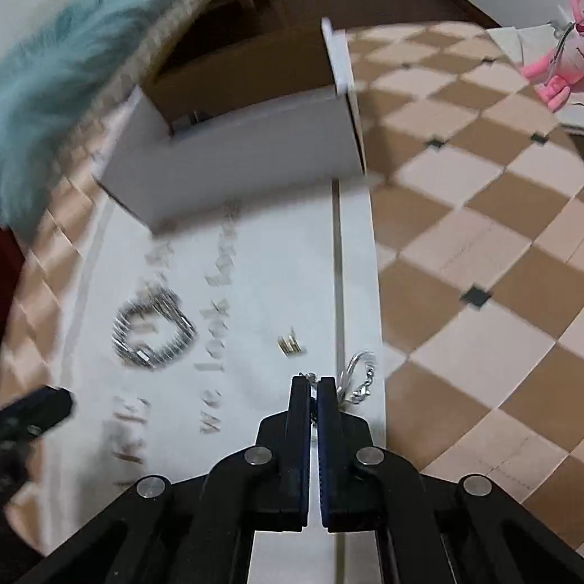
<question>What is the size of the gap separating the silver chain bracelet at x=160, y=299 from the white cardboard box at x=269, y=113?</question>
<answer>0.05 meters</answer>
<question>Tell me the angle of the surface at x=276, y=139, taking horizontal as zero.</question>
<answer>89 degrees</answer>
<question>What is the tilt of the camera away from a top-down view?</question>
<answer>31 degrees</answer>
